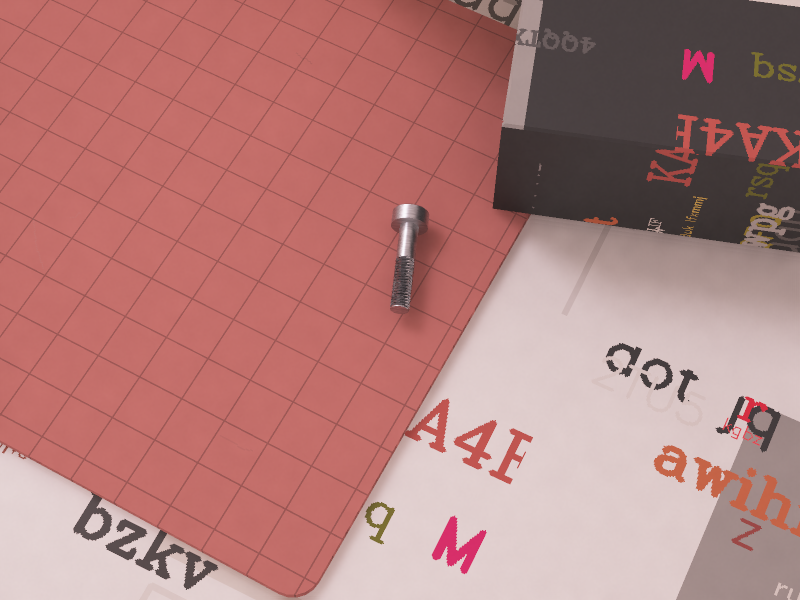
Q1. How much distance separates the camera from the bolt at pixel 409,232? A rough figure will do.
A1. 44 centimeters

Q2. How much distance separates the camera from pixel 785,320? A rough figure will do.
A2. 44 centimeters

Q3. How much distance separates the camera from pixel 141,342? A rough figure will do.
A3. 44 centimeters

Q4. How much distance separates the camera from pixel 687,152? A rough figure will do.
A4. 41 centimeters

